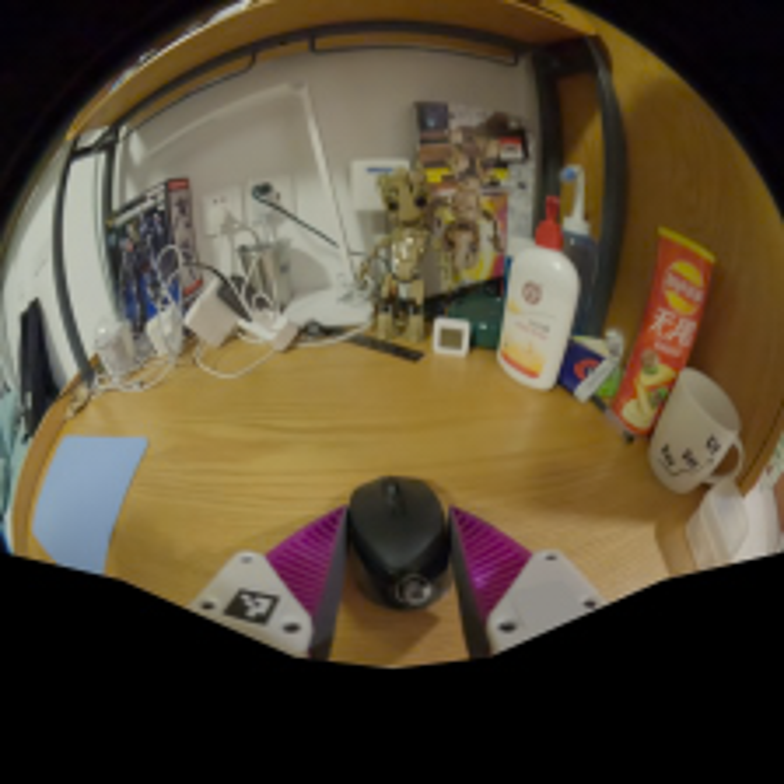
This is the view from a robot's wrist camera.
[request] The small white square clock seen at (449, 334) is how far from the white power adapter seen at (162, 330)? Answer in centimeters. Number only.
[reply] 45.3
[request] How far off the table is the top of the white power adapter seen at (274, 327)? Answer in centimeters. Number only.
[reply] 4.1
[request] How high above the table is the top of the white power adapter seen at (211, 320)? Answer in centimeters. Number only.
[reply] 9.4
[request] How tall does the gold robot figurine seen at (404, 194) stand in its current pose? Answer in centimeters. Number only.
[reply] 21.3
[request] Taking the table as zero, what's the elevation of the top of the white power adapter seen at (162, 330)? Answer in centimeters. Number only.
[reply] 6.0
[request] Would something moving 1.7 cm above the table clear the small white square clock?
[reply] No.
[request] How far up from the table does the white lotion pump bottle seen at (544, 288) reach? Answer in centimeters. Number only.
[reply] 16.5
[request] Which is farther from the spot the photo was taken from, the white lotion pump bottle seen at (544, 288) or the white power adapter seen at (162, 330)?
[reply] white power adapter
